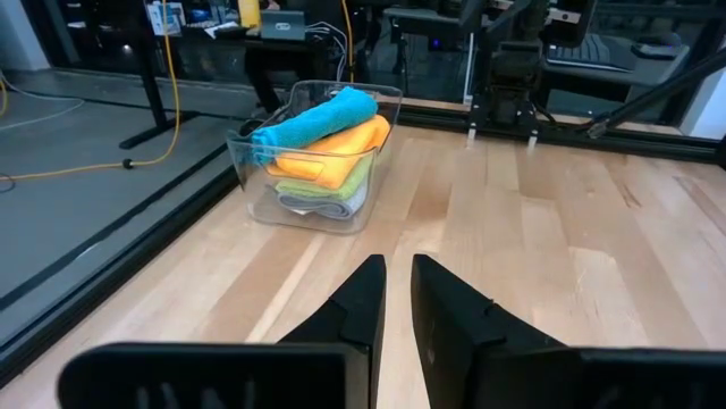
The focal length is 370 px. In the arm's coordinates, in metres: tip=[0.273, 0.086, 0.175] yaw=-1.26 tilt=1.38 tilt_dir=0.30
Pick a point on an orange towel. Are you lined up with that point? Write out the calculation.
Orange towel: pixel (323, 169)
Where the gripper would land if lowered vertically: below the image
Gap right in the image ≈ -0.055 m
Gap up in the image ≈ 0.298 m
Image right, in the arm's axes = (cos(yaw), sin(yaw)) = (cos(-1.26), sin(-1.26)) = (0.306, -0.952)
Image up, in the arm's axes = (-sin(yaw), cos(yaw)) = (0.952, 0.306)
Move = gap right * image right + gap up * image up = -0.055 * (0.306, -0.952) + 0.298 * (0.952, 0.306) = (0.267, 0.144) m
Goal = tip + move = (0.273, 0.086) + (0.267, 0.144) = (0.540, 0.230) m
Distance to move = sqrt(0.267^2 + 0.144^2) = 0.303 m
Lined up (within 0.02 m)? 0.303 >= 0.02, so no
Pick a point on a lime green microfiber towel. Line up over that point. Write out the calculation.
Lime green microfiber towel: pixel (298, 188)
Where the gripper would land if lowered vertically: below the image
Gap right in the image ≈ -0.087 m
Gap up in the image ≈ 0.305 m
Image right, in the arm's axes = (cos(yaw), sin(yaw)) = (cos(-1.26), sin(-1.26)) = (0.306, -0.952)
Image up, in the arm's axes = (-sin(yaw), cos(yaw)) = (0.952, 0.306)
Move = gap right * image right + gap up * image up = -0.087 * (0.306, -0.952) + 0.305 * (0.952, 0.306) = (0.264, 0.176) m
Goal = tip + move = (0.273, 0.086) + (0.264, 0.176) = (0.537, 0.262) m
Distance to move = sqrt(0.264^2 + 0.176^2) = 0.317 m
Lined up already (within 0.02 m)? 0.317 >= 0.02, so no
